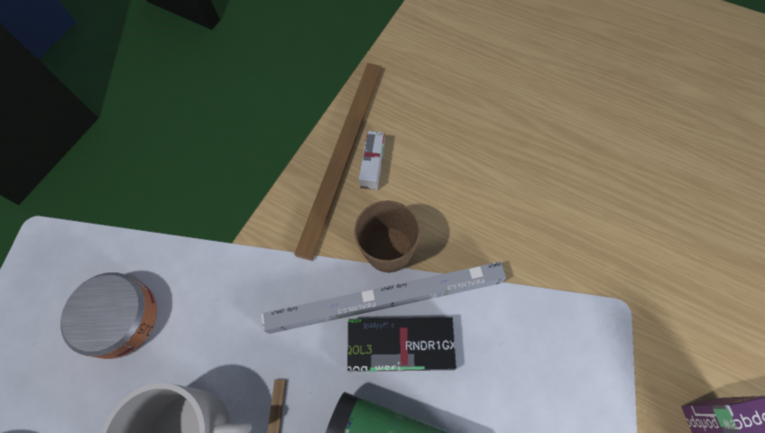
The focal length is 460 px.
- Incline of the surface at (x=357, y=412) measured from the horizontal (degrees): 37 degrees
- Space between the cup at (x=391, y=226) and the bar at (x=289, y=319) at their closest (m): 0.016 m
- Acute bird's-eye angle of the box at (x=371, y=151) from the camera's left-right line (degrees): 82 degrees
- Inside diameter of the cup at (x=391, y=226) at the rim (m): 0.062 m
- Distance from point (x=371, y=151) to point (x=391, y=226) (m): 0.094 m
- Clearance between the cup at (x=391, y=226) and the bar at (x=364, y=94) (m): 0.051 m
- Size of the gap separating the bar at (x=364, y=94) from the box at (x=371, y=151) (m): 0.015 m
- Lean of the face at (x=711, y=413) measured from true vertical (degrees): 0 degrees
